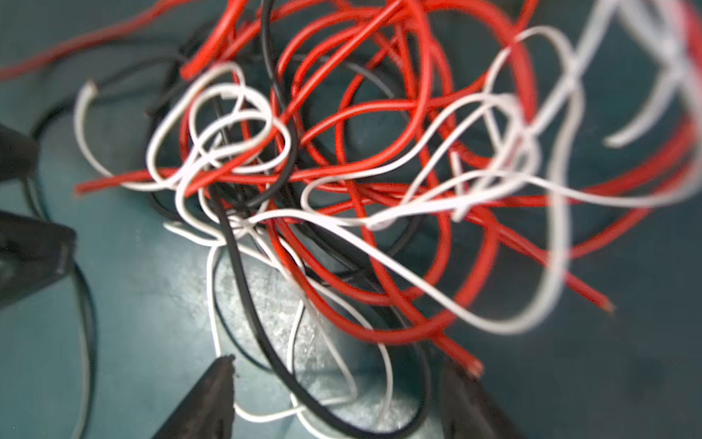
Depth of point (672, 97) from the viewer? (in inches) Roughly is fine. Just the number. 5
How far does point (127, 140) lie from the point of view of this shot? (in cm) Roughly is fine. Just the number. 16
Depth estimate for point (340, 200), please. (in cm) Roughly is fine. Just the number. 14
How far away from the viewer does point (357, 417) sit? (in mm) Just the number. 142
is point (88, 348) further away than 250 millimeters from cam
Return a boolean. false
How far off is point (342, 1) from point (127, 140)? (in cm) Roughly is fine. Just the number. 11
